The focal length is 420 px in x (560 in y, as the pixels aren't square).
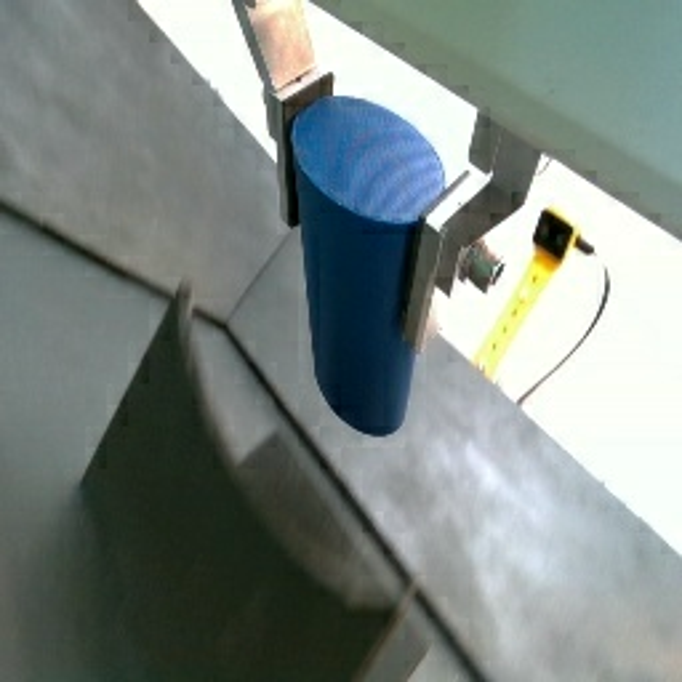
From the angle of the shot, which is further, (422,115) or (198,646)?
(422,115)

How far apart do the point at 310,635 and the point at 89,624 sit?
0.075 m

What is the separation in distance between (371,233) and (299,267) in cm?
43.1

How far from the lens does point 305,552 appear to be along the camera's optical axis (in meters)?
0.116

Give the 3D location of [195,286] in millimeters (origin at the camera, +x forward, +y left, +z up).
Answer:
(431, 142, 45)

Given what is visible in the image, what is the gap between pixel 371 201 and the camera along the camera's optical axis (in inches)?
4.42

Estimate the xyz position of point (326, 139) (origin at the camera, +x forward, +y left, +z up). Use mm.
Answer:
(124, 2, 46)

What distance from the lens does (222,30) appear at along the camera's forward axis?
880 mm

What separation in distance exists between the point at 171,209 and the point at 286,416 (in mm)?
192

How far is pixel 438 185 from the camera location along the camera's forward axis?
12.0 cm

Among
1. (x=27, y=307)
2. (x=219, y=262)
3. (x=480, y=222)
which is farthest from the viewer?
(x=219, y=262)

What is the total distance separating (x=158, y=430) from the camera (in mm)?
154

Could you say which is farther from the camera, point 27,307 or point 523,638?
point 523,638

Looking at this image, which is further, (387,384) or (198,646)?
(387,384)

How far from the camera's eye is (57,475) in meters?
0.163

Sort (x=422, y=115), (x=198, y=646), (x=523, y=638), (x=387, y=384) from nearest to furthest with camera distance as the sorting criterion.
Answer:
(x=198, y=646), (x=387, y=384), (x=523, y=638), (x=422, y=115)

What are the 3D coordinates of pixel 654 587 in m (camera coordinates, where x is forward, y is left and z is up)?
(0.327, -0.254, -0.144)

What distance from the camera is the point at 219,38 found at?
2.901 ft

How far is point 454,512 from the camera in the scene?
0.350m

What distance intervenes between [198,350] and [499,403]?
30.1 centimetres

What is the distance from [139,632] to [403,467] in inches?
10.47

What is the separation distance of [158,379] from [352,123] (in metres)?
0.100

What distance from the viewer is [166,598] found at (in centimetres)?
13.7
